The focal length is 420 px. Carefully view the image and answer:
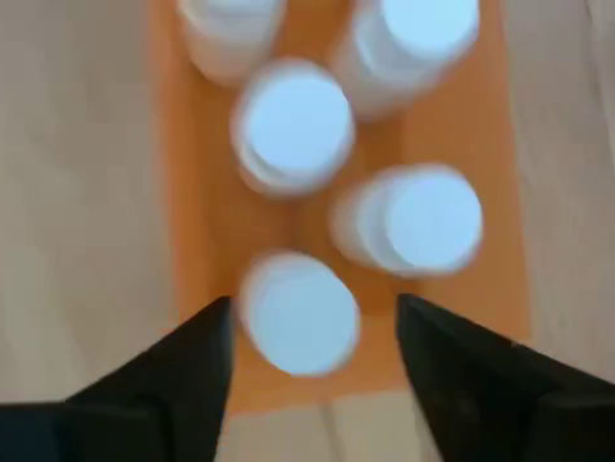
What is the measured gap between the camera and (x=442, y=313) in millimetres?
93

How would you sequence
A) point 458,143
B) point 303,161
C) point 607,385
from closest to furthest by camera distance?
point 607,385 < point 303,161 < point 458,143

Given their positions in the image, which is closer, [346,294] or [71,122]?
[346,294]

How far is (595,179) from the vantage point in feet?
0.765

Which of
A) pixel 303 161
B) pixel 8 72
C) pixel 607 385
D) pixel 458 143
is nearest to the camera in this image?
pixel 607 385

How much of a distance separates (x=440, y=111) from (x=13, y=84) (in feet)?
0.663

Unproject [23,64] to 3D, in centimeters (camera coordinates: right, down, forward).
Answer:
(-12.7, -7.5, 17.6)

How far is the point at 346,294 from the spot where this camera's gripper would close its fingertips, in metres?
0.024

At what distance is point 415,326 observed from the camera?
0.311ft

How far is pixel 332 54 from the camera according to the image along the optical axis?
7.75 inches

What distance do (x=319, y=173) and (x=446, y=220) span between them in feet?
0.139

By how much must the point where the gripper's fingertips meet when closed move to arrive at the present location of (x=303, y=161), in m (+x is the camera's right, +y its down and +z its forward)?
(-0.003, -0.042, 0.019)

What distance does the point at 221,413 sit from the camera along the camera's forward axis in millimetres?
88

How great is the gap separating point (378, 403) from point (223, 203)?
0.415 ft

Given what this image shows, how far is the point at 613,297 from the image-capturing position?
0.237 metres

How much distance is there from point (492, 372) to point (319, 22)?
0.183 m

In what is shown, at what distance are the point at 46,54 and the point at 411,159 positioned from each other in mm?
178

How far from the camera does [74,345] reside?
0.182 meters

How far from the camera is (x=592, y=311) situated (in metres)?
0.235

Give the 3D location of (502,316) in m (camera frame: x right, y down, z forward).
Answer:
(0.101, 0.045, 0.223)

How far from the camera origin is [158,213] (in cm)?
18.8

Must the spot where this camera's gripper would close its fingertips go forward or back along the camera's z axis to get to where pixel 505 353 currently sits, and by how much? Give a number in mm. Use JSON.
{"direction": "back", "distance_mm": 37}

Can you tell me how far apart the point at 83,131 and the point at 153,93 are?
0.036 meters

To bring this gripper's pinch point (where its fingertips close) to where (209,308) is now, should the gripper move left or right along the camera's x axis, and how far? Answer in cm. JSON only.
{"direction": "left", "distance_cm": 2.4}

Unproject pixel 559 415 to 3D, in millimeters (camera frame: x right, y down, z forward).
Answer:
(32, 24, 55)

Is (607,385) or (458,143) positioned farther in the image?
(458,143)

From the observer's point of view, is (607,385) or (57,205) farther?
(57,205)
